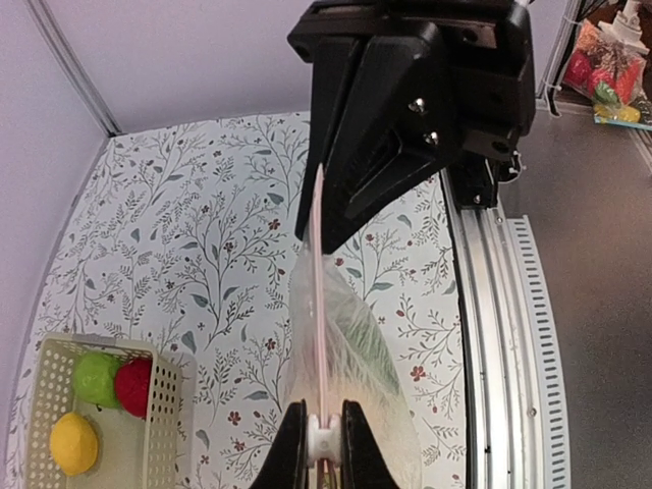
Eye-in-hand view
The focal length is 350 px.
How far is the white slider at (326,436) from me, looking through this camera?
It's roughly 7.9 centimeters from the lens.
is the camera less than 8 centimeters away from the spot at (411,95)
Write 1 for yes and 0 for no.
0
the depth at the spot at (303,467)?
The spot at (303,467) sits about 7.0 centimeters away.
